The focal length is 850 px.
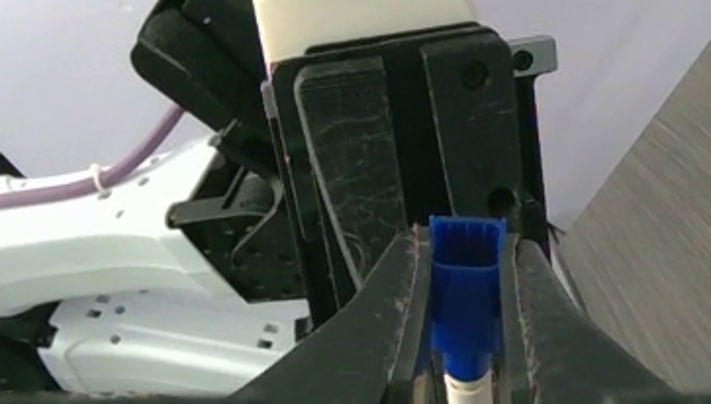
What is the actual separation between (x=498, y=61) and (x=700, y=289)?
33.4 centimetres

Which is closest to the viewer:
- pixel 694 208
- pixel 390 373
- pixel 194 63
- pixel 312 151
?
pixel 390 373

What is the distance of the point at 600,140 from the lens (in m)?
0.735

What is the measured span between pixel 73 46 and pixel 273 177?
17.20 inches

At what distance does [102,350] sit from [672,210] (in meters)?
0.362

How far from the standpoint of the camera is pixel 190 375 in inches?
18.34

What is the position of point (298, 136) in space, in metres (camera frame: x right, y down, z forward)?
(-0.013, -0.017, 0.215)

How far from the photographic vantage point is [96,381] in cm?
48.0

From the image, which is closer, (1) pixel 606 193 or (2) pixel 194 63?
(2) pixel 194 63

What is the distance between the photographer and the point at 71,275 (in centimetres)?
41.6

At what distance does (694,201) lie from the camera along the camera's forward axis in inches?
21.14

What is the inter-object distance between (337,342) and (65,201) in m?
0.352

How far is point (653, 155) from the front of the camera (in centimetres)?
61.8

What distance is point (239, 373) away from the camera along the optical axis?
1.509ft

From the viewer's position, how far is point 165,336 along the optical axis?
469 mm

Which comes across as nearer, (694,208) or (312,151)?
(312,151)

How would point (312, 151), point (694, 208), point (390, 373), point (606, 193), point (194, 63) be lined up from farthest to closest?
point (606, 193) → point (694, 208) → point (194, 63) → point (312, 151) → point (390, 373)

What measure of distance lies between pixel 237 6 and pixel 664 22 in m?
0.511

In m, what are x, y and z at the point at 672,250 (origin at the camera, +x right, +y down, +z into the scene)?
(0.207, 0.032, 0.531)

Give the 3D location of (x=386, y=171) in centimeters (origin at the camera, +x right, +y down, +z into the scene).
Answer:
(0.8, -0.8, 20.9)

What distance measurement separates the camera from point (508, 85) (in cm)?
21.1

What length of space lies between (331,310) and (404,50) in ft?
0.251
